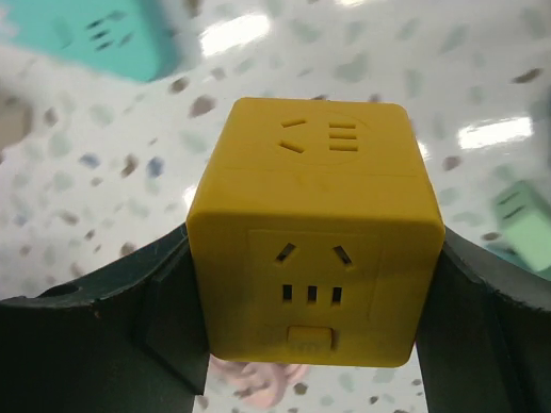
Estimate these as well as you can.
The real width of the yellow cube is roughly 58 millimeters.
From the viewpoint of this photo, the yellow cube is 93 millimeters away.
